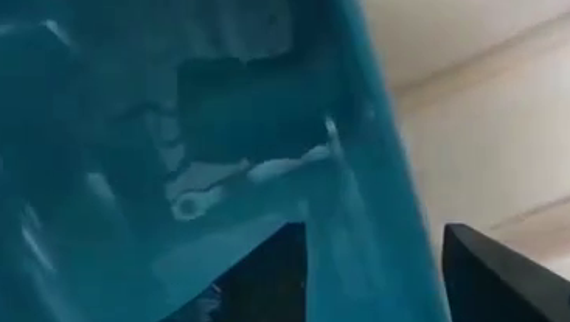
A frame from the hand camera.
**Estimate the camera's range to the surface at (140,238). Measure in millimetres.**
Looks like 172 millimetres.

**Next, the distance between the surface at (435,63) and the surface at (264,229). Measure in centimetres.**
Best guess: 7.6 centimetres.

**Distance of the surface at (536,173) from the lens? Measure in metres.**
The surface at (536,173) sits about 0.157 metres away.

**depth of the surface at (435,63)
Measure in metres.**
I'd say 0.149 metres.

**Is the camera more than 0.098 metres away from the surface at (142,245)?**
Yes.

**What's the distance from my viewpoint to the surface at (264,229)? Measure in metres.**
The depth is 0.167 metres.

